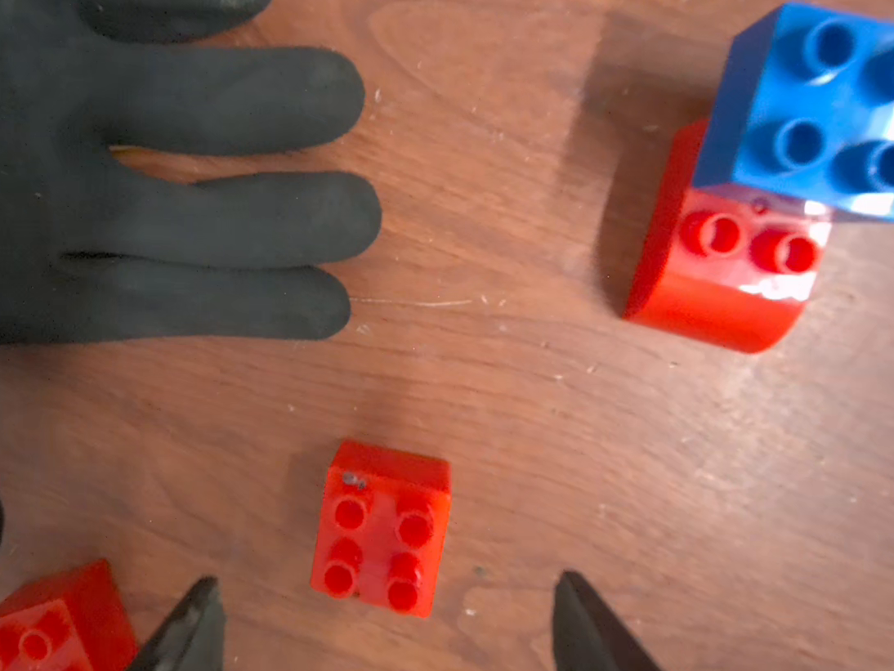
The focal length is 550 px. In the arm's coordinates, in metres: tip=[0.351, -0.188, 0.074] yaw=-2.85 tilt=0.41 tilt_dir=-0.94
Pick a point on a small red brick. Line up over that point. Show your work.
Small red brick: at (378, 531)
Going straight down, the gripper lands at: (423, 464)
Error right in the image ≈ -0.011 m
Error up in the image ≈ -0.016 m
Image right, in the arm's axes = (cos(yaw), sin(yaw)) = (cos(-2.85), sin(-2.85)) = (-0.958, -0.287)
Image up, in the arm's axes = (-sin(yaw), cos(yaw)) = (0.287, -0.958)
Move = error right × image right + error up × image up = -0.011 × (-0.958, -0.287) + (-0.016) × (0.287, -0.958) = (0.006, 0.018) m
Target = tip + move = (0.351, -0.188) + (0.006, 0.018) = (0.357, -0.170) m
Distance to move = √(0.006² + 0.018²) = 0.019 m
Lined up before moving (within 0.02 m)? 0.019 < 0.02, so yes
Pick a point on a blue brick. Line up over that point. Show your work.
Blue brick: at (826, 110)
Going straight down, the gripper lands at: (423, 464)
Error right in the image ≈ 0.077 m
Error up in the image ≈ 0.077 m
Image right, in the arm's axes = (cos(yaw), sin(yaw)) = (cos(-2.85), sin(-2.85)) = (-0.958, -0.287)
Image up, in the arm's axes = (-sin(yaw), cos(yaw)) = (0.287, -0.958)
Move = error right × image right + error up × image up = 0.077 × (-0.958, -0.287) + 0.077 × (0.287, -0.958) = (-0.052, -0.096) m
Target = tip + move = (0.351, -0.188) + (-0.052, -0.096) = (0.299, -0.284) m
Distance to move = √((-0.052)² + (-0.096)²) = 0.109 m
Lined up before moving (within 0.02 m)? 0.109 ≥ 0.02, so no
